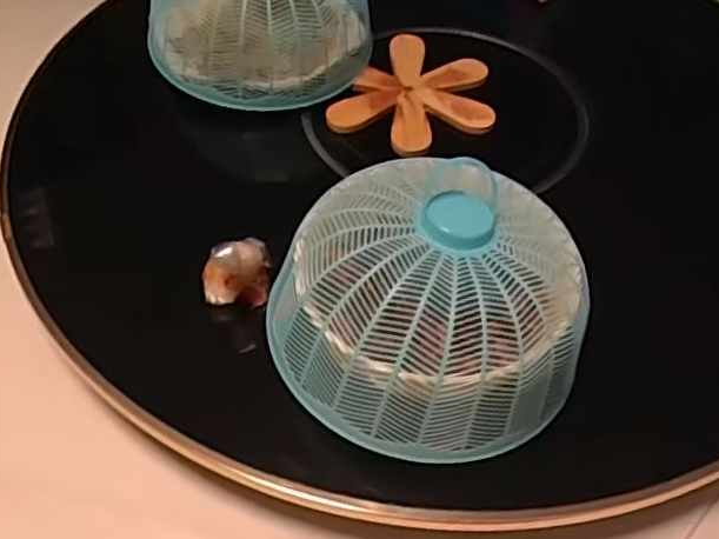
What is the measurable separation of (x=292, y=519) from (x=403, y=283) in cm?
21.1

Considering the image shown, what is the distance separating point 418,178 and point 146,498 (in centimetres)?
29.1

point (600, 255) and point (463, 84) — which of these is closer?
point (463, 84)

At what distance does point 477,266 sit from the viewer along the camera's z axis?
41.0cm

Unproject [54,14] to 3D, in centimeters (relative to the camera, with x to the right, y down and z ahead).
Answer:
(-35.9, -30.1, 85.4)

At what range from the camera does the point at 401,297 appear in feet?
1.295

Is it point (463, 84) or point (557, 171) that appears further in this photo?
point (463, 84)

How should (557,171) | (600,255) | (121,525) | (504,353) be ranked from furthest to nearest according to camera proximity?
(600,255) > (557,171) > (121,525) > (504,353)

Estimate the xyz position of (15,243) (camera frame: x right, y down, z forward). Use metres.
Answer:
(-0.265, -0.020, 0.562)

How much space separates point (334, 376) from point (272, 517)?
14.8 cm

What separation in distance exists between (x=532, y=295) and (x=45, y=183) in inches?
16.56

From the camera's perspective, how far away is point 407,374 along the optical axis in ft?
1.279

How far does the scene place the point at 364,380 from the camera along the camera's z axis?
1.340 feet

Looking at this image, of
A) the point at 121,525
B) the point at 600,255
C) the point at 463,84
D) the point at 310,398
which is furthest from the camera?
the point at 600,255

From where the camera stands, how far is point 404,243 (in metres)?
0.417

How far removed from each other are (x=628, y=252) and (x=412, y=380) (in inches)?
18.73

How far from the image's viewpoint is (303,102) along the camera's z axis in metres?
0.648

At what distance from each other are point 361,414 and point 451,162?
0.180 meters

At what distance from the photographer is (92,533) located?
0.489 m

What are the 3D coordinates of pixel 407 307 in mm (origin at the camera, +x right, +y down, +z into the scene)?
(27, 21, 392)

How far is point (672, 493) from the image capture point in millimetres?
444

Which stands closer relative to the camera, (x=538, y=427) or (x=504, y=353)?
(x=504, y=353)

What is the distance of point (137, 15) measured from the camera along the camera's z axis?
696 mm
